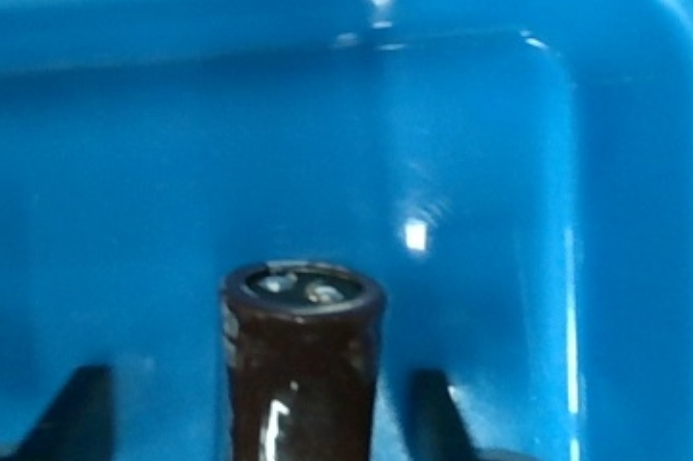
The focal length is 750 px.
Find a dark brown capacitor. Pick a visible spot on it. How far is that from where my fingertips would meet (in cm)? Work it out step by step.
Where the fingertips would meet: pixel (258, 427), depth ~ 16.4 cm
Dark brown capacitor: pixel (302, 321), depth ~ 11.8 cm
Ahead = object depth - fingertip depth = 11.8 - 16.4 = -4.6 cm
Right of the fingertips ~ 1.0 cm
Down from the fingertips ~ -3.5 cm
Distance = sqrt(ahead**2 + right**2 + down**2) = sqrt((-4.6)**2 + 1.0**2 + (-3.5)**2) = 5.9 cm
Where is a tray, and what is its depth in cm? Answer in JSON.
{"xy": [494, 95], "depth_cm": 14.3}
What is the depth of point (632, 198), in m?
0.132
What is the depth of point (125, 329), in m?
0.151
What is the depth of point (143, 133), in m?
0.145
